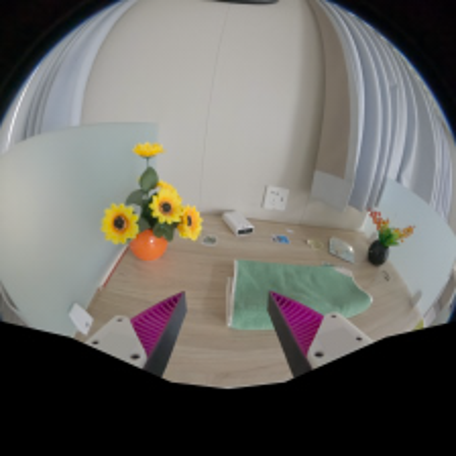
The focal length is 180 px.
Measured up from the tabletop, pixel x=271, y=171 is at 193 mm.
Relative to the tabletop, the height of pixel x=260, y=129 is 336 mm.
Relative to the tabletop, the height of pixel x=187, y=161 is 194 mm.
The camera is 304 mm above the tabletop.
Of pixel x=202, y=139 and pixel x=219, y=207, pixel x=219, y=207 is lower.
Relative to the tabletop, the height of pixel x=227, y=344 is 0 mm.
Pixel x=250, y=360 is 0 mm above the tabletop.
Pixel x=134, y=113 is 372 mm above the tabletop.
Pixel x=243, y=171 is 176 mm above the tabletop.
